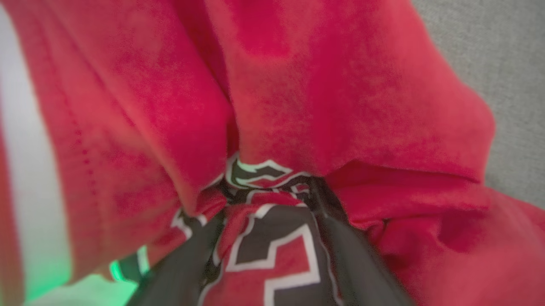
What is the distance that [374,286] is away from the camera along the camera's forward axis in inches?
2.24

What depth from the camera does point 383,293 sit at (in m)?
0.054

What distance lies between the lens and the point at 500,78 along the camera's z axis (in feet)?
0.326

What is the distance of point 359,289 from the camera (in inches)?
2.29

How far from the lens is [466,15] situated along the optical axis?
0.094 m

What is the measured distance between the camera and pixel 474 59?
0.096 metres
